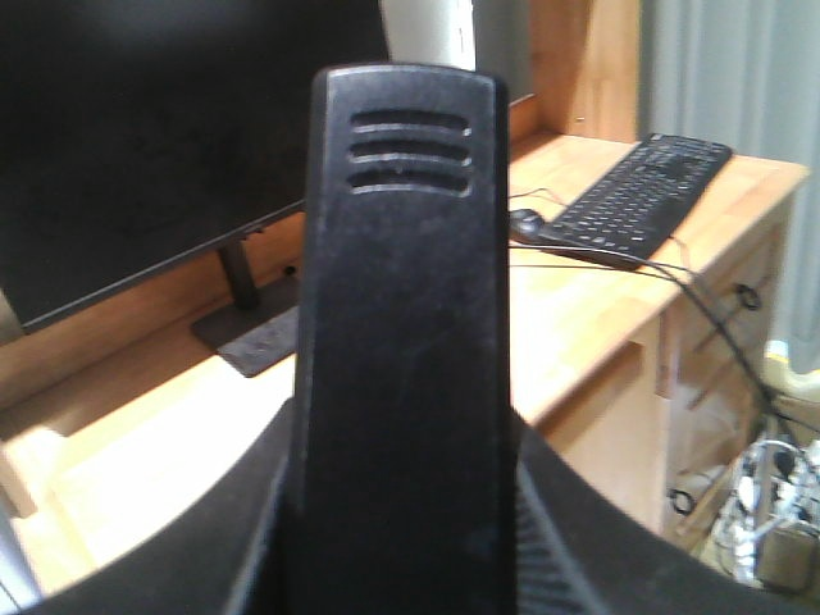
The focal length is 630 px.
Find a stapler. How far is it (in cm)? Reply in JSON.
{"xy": [404, 322], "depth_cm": 8.7}
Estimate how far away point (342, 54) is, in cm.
78.0
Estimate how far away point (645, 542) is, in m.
0.074
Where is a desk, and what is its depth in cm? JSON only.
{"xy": [155, 449], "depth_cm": 67.2}
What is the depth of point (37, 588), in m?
0.591
